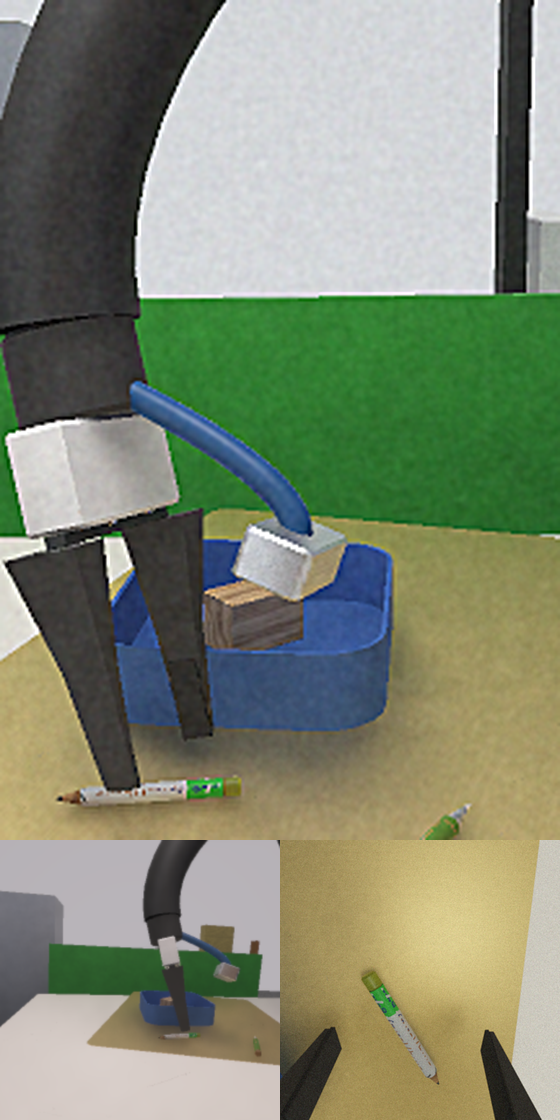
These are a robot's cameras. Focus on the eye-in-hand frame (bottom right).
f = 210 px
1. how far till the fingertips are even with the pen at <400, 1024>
0.013 metres
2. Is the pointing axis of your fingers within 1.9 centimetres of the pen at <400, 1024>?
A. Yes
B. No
A
